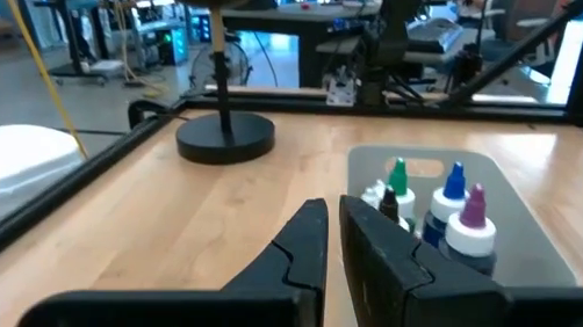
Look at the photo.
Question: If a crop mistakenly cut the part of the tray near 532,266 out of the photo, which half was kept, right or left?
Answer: left

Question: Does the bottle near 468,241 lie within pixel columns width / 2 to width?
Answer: yes

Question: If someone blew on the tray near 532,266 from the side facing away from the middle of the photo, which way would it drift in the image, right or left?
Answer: left

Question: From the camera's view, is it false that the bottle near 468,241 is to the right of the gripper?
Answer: no

